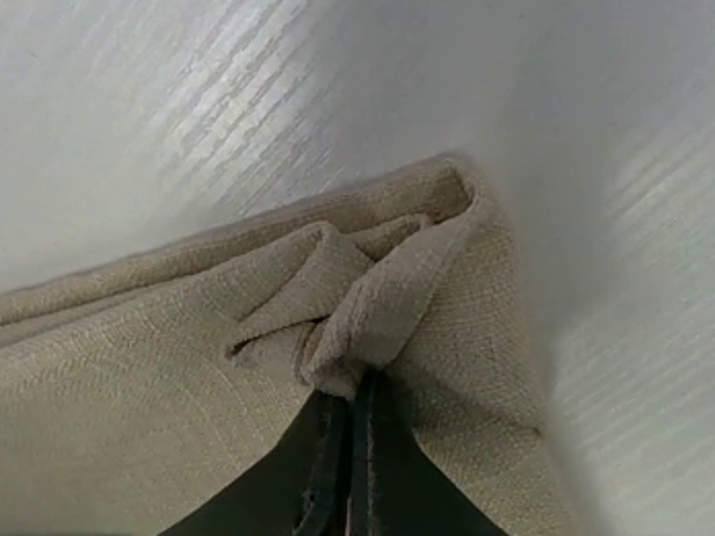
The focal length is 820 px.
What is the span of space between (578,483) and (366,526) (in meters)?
0.09

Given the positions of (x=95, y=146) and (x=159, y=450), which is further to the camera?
(x=159, y=450)

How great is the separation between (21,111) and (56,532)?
0.10 metres

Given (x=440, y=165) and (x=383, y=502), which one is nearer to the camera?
(x=383, y=502)

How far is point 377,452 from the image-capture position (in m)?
0.10

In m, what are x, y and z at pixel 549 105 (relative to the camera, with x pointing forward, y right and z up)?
(0.123, 0.029, 0.024)

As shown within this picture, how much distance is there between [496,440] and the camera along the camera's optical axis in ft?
0.50

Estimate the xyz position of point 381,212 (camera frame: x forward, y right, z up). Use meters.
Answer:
(0.133, 0.004, 0.009)

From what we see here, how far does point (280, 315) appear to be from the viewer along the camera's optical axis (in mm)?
141

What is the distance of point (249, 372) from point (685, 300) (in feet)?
0.26

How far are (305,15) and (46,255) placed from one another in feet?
0.23

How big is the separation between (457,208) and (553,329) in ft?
0.10

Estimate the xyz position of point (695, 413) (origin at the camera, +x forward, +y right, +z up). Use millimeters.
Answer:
(145, 62, -27)

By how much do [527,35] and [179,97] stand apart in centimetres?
5.6

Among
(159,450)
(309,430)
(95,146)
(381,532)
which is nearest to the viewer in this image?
(381,532)

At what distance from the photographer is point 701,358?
0.14m

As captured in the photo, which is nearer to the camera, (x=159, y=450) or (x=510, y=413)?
(x=510, y=413)

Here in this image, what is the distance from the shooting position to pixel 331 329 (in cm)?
13.8

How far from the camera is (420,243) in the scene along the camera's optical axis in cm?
12.9

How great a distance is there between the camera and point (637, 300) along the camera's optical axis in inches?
5.36

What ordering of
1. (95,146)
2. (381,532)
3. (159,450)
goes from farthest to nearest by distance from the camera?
(159,450) → (95,146) → (381,532)

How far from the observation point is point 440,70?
0.12 metres

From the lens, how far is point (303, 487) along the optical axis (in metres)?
0.09
